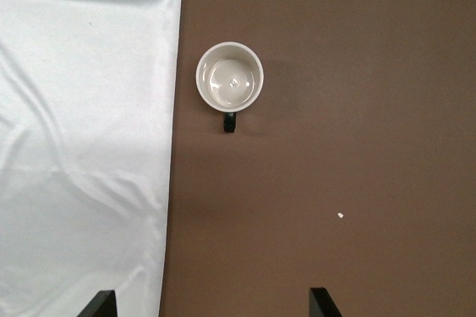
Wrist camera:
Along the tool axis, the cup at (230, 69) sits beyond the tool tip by 39.2 centimeters.
